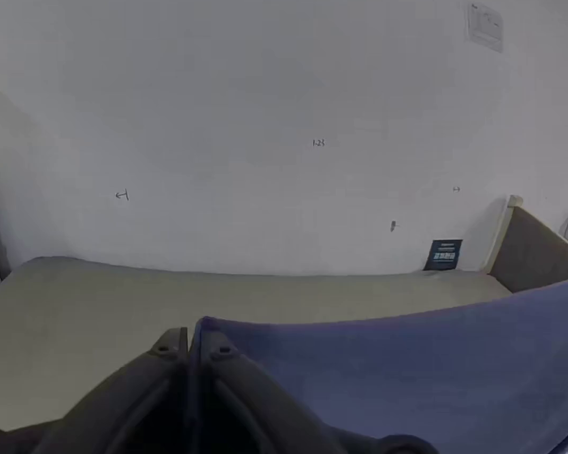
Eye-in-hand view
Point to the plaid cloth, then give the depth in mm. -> no plaid cloth visible
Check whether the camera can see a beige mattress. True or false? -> true
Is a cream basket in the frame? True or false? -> false
